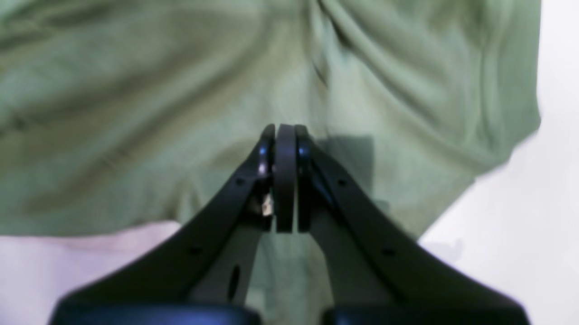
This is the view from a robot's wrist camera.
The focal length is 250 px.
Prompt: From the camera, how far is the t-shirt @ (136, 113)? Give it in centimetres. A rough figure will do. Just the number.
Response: 15

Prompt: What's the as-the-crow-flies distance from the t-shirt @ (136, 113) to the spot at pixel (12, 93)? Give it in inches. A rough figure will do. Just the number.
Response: 3

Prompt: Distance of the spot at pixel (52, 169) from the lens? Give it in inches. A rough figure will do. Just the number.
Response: 6

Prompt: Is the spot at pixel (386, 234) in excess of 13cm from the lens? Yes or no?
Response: no

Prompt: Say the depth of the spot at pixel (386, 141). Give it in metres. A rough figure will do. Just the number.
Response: 0.15

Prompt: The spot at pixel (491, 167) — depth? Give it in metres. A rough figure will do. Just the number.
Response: 0.15

